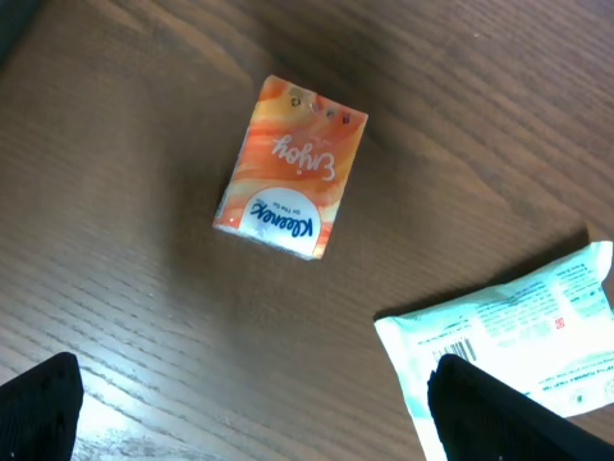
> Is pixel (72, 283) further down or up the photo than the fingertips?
up
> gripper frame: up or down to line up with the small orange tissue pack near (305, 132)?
up
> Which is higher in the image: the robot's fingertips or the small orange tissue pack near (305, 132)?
the small orange tissue pack near (305, 132)
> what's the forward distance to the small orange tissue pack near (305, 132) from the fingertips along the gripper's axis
~12.3 cm
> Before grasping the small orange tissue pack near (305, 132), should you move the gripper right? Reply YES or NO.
YES
